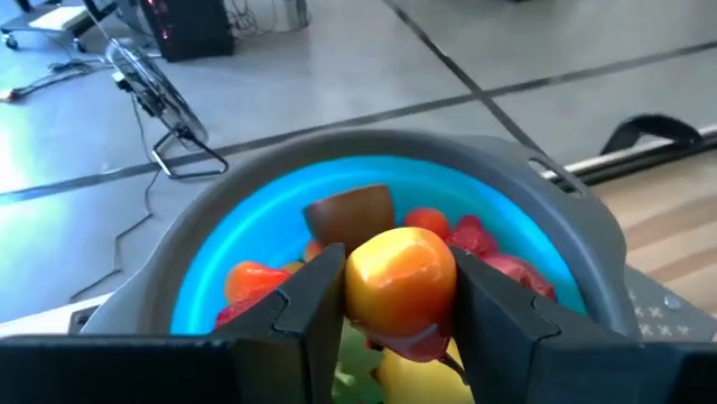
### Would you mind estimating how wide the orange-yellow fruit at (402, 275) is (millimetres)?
27 millimetres

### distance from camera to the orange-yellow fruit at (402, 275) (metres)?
0.083 metres

